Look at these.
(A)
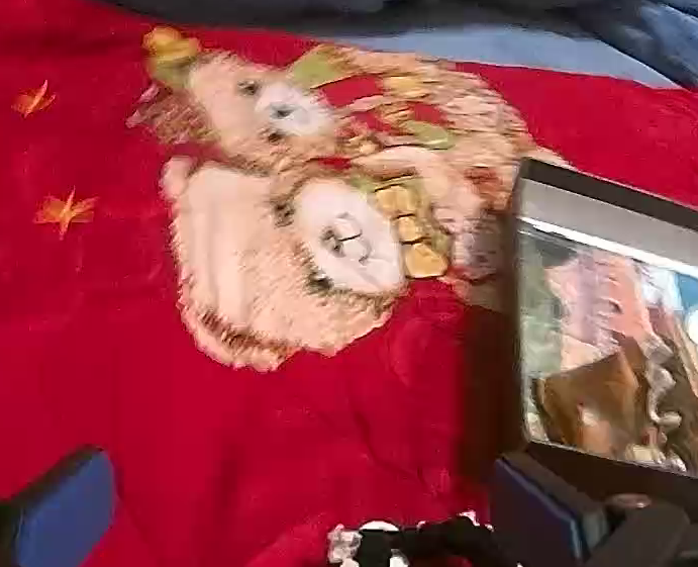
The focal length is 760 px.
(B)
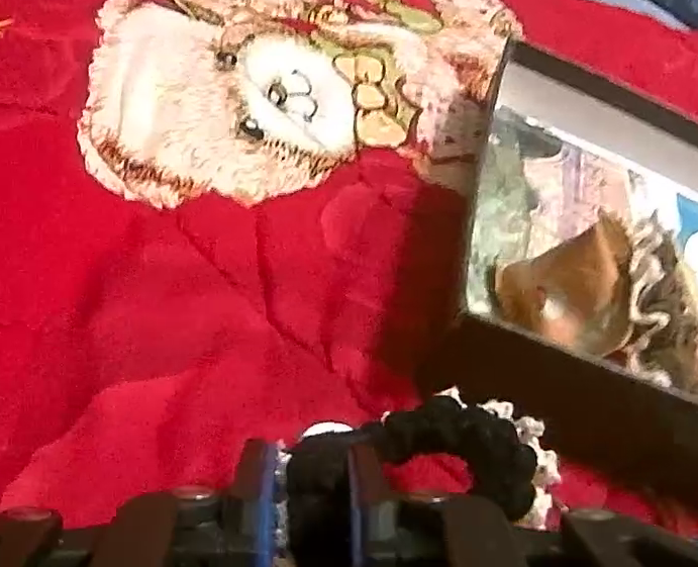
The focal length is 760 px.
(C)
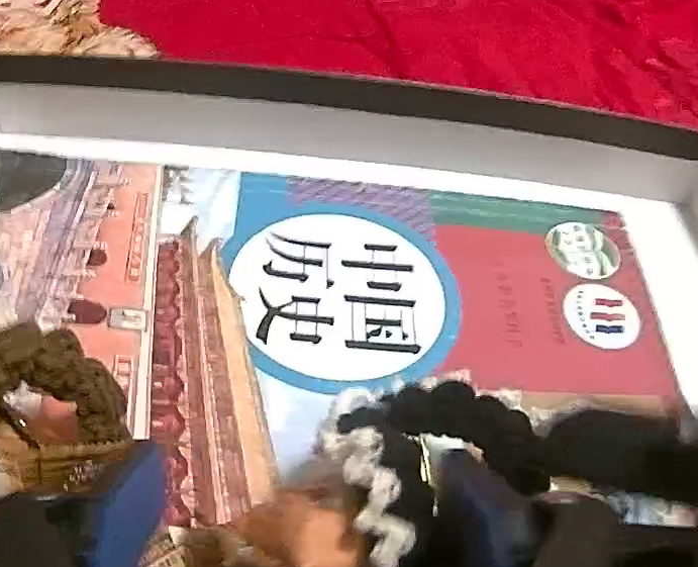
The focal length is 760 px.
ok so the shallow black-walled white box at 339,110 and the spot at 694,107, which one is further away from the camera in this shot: spot at 694,107
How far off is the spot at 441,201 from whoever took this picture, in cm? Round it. 29
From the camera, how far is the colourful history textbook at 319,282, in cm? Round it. 25
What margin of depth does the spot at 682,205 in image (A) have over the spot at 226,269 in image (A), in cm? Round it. 8
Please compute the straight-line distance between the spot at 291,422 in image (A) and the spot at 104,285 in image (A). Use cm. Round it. 10
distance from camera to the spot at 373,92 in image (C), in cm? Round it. 29
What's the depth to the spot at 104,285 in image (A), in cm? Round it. 32
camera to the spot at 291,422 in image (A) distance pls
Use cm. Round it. 30
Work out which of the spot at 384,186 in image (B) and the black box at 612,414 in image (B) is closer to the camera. black box at 612,414 in image (B)
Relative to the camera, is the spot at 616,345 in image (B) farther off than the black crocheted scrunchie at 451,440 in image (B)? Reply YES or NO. YES
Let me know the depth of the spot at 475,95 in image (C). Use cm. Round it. 29
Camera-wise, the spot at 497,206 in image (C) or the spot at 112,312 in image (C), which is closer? spot at 112,312 in image (C)
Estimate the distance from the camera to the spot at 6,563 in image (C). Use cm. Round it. 8
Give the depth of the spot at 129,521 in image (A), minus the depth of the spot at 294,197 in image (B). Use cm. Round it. -5
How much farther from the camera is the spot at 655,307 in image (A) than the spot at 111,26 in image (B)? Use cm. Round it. 8
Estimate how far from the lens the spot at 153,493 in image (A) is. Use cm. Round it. 25
